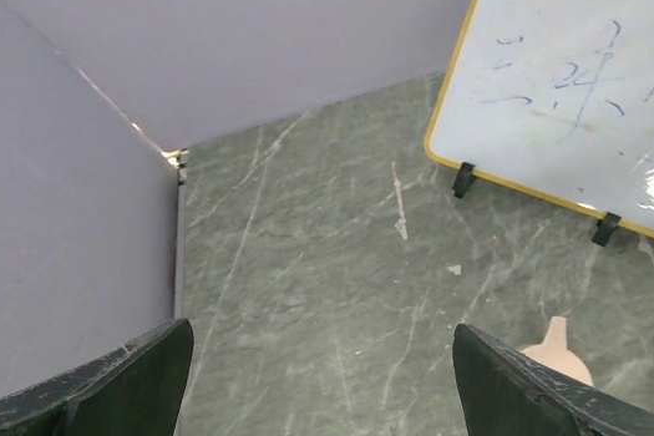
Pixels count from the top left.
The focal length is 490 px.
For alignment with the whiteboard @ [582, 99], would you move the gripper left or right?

Right

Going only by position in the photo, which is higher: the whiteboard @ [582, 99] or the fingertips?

The whiteboard @ [582, 99]

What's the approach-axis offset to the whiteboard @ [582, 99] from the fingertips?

33.7 cm

